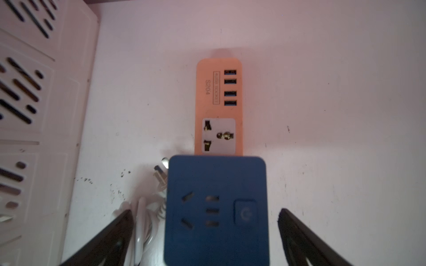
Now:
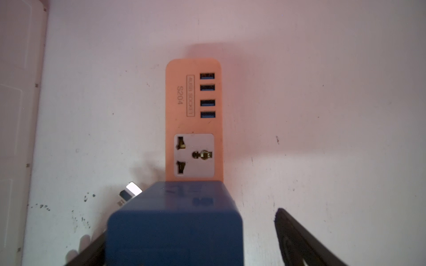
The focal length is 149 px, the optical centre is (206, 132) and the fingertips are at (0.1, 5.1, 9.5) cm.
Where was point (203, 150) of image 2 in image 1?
[226, 132]
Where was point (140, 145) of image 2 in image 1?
[169, 131]
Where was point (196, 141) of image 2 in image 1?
[220, 124]
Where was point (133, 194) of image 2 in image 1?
[165, 168]
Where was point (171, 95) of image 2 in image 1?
[200, 87]
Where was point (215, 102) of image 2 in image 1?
[236, 93]
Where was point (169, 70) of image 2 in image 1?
[199, 67]
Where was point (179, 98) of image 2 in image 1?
[207, 89]
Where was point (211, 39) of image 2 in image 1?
[232, 44]
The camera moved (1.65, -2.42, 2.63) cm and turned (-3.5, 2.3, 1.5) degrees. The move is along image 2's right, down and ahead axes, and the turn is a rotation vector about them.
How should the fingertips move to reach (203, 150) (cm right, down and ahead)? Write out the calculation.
Same point in image 1: (226, 132)
Lens distortion: small
With the camera's turn undone = (226, 132) rotated by (3.5, -2.3, -1.5) degrees = (220, 122)
Disparity in y = 122 − 150 = -28 px
Pixels from centre = 122 − 132 = -10 px
Depth = (focal length × move down − pixels from centre × move ahead) ÷ disparity = (149 × (-2.42) − (-10) × 2.63) ÷ (-28) = (-360.58 − (-26.3)) ÷ (-28) = -334.28 ÷ (-28) = 11.9 cm
Right of the camera ≈ -0.2 cm
Down from the camera ≈ 1.3 cm
From the fingertips = (right, down, depth) − fingertips = (-0.2, 1.3, 11.9) − (0.1, 5.1, 9.5) = (-0.3, -3.8, 2.4) cm
Between the fingers? no
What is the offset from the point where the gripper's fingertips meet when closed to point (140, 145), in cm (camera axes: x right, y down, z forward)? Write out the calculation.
Same point in image 1: (169, 131)
Lens distortion: small
With the camera's turn undone = (169, 131) rotated by (3.5, -2.3, -1.5) degrees = (162, 123)
Disparity in x = 162 − 140 = 22 px
Pixels from centre = 162 − 206 = -44 px
Depth = (focal length × move right − pixels from centre × move ahead) ÷ disparity = (149 × 1.65 − (-44) × 2.63) ÷ 22 = (245.85 − (-115.72)) ÷ 22 = 361.57 ÷ 22 = 16.4 cm
Right of the camera = (x − centre x) × depth ÷ focal length = (140 − 206) × 16.4 ÷ 149 = -7.3 cm
Down from the camera = (y − centre y) × depth ÷ focal length = (145 − 132) × 16.4 ÷ 149 = 1.4 cm
From the fingertips = (right, down, depth) − fingertips = (-7.3, 1.4, 16.4) − (0.1, 5.1, 9.5) = (-7.4, -3.7, 6.9) cm
Between the fingers? no
